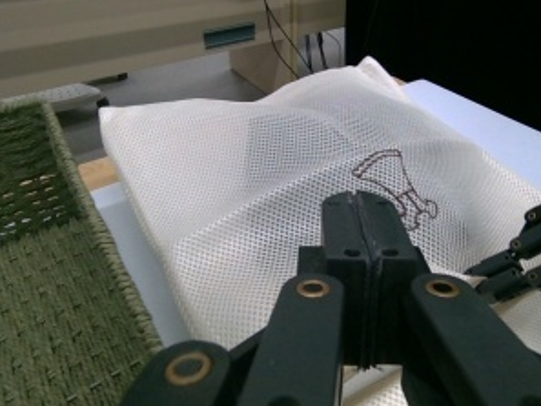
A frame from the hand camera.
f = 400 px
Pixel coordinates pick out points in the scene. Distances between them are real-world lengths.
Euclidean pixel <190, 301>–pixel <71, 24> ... 130.5 cm
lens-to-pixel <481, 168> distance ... 39.1 cm
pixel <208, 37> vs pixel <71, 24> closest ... pixel <71, 24>
